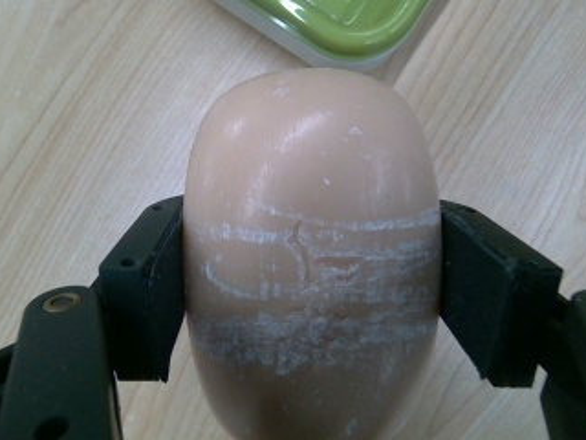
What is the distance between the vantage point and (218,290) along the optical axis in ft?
0.234

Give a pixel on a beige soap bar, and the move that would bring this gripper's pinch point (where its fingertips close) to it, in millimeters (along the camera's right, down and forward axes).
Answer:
[310,248], offset (0, 3, -44)

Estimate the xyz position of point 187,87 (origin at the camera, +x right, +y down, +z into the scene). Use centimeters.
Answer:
(-4.3, -5.4, 16.0)

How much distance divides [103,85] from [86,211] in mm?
54

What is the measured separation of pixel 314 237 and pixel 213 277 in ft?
0.065

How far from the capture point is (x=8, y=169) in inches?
6.42

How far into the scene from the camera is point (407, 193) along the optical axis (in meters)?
0.072

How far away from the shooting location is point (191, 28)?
158mm

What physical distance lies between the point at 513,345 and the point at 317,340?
0.106 ft

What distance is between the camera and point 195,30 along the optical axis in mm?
158

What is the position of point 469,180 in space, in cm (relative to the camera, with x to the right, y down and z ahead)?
(7.1, -1.6, 16.4)

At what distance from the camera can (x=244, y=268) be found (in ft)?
0.227

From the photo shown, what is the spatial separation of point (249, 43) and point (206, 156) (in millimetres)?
104

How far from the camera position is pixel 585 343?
0.059 meters

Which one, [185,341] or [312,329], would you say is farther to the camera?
[185,341]

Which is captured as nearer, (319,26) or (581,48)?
(319,26)

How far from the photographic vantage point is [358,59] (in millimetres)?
129

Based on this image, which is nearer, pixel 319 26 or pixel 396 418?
pixel 396 418
